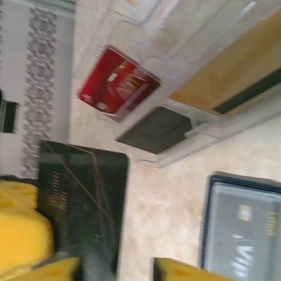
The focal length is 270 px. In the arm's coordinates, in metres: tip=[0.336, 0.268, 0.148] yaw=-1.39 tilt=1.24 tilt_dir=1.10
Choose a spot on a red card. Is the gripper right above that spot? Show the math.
Red card: at (118, 79)
Going straight down, the gripper lands at: (118, 271)
Gap right in the picture ≈ -0.119 m
Gap up in the picture ≈ 0.137 m
Picture right, in the arm's axes = (cos(yaw), sin(yaw)) = (cos(-1.39), sin(-1.39)) = (0.180, -0.984)
Picture up, in the arm's axes = (-sin(yaw), cos(yaw)) = (0.984, 0.180)
Move = gap right × picture right + gap up × picture up = -0.119 × (0.180, -0.984) + 0.137 × (0.984, 0.180) = (0.113, 0.142) m
New position = tip + move = (0.336, 0.268) + (0.113, 0.142) = (0.449, 0.410) m
Length of the move = √(0.113² + 0.142²) = 0.181 m
Lined up (within 0.02 m)? 0.181 ≥ 0.02, so no
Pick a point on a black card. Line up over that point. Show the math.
Black card: at (83, 200)
Going straight down, the gripper lands at: (118, 271)
Gap right in the picture ≈ -0.009 m
Gap up in the picture ≈ 0.024 m
Picture right, in the arm's axes = (cos(yaw), sin(yaw)) = (cos(-1.39), sin(-1.39)) = (0.180, -0.984)
Picture up, in the arm's axes = (-sin(yaw), cos(yaw)) = (0.984, 0.180)
Move = gap right × picture right + gap up × picture up = -0.009 × (0.180, -0.984) + 0.024 × (0.984, 0.180) = (0.022, 0.013) m
New position = tip + move = (0.336, 0.268) + (0.022, 0.013) = (0.358, 0.281) m
Length of the move = √(0.022² + 0.013²) = 0.026 m
Lined up already (within 0.02 m)? 0.026 ≥ 0.02, so no
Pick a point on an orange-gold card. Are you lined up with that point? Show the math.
Orange-gold card: at (245, 65)
Going straight down, the gripper lands at: (118, 271)
Gap right in the picture ≈ -0.019 m (measured in the arm's xy plane; from this camera angle, the point appears right of the landing spot)
Gap up in the picture ≈ 0.107 m
Picture right, in the arm's axes = (cos(yaw), sin(yaw)) = (cos(-1.39), sin(-1.39)) = (0.180, -0.984)
Picture up, in the arm's axes = (-sin(yaw), cos(yaw)) = (0.984, 0.180)
Move = gap right × picture right + gap up × picture up = -0.019 × (0.180, -0.984) + 0.107 × (0.984, 0.180) = (0.102, 0.038) m
New position = tip + move = (0.336, 0.268) + (0.102, 0.038) = (0.438, 0.306) m
Length of the move = √(0.102² + 0.038²) = 0.109 m
Lined up (within 0.02 m)? 0.109 ≥ 0.02, so no
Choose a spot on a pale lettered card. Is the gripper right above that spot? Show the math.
Pale lettered card: at (251, 230)
Going straight down, the gripper lands at: (118, 271)
Gap right in the picture ≈ -0.049 m (measured in the arm's xy plane; from this camera angle, the point appears right of the landing spot)
Gap up in the picture ≈ 0.006 m
Picture right, in the arm's axes = (cos(yaw), sin(yaw)) = (cos(-1.39), sin(-1.39)) = (0.180, -0.984)
Picture up, in the arm's axes = (-sin(yaw), cos(yaw)) = (0.984, 0.180)
Move = gap right × picture right + gap up × picture up = -0.049 × (0.180, -0.984) + 0.006 × (0.984, 0.180) = (-0.003, 0.049) m
New position = tip + move = (0.336, 0.268) + (-0.003, 0.049) = (0.333, 0.317) m
Length of the move = √((-0.003)² + 0.049²) = 0.049 m
Lined up (within 0.02 m)? 0.049 ≥ 0.02, so no
